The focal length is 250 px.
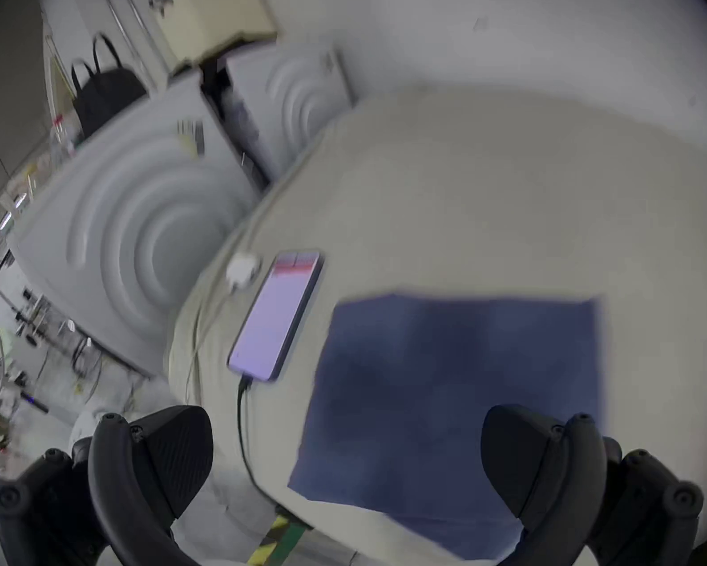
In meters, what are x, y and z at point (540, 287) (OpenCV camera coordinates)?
(0.199, 0.005, 0.222)

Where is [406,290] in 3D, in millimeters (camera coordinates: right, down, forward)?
(60, 8, 282)

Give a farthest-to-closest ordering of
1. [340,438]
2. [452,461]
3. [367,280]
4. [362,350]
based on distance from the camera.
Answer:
[367,280] → [362,350] → [340,438] → [452,461]

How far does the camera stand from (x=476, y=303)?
0.241 meters

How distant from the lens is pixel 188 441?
6.2 centimetres

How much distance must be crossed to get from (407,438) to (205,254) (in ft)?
2.019

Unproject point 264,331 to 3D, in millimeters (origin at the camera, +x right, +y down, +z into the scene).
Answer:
(-115, 63, 312)

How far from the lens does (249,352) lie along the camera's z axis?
0.301 m

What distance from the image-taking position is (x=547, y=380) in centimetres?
15.6

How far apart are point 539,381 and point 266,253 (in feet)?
1.359

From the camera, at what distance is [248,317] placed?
1.105ft

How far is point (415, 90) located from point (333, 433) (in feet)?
3.507

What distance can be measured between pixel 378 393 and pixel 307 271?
19.5 cm

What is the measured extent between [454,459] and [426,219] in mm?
286

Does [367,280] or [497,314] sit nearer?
[497,314]

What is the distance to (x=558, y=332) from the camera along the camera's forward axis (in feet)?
0.610

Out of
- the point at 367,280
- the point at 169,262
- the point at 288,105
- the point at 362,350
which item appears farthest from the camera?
the point at 288,105

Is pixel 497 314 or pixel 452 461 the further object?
pixel 497 314

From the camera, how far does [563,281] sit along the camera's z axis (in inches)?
8.42

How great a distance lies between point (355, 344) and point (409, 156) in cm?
37.8

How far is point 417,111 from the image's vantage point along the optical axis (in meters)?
0.602

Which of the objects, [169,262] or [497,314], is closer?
[497,314]

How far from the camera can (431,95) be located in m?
0.686
